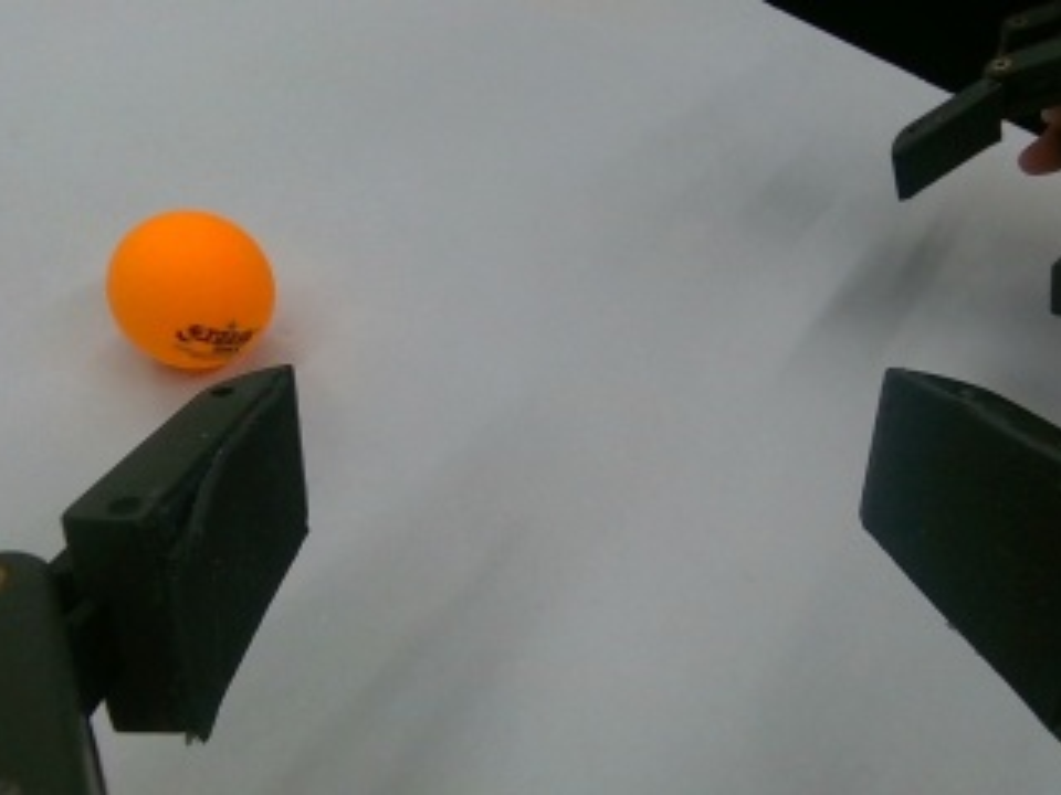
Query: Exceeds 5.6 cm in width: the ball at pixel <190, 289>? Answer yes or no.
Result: no
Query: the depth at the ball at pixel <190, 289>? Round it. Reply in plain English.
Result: In camera coordinates, the ball at pixel <190, 289> has a depth of 17 cm.
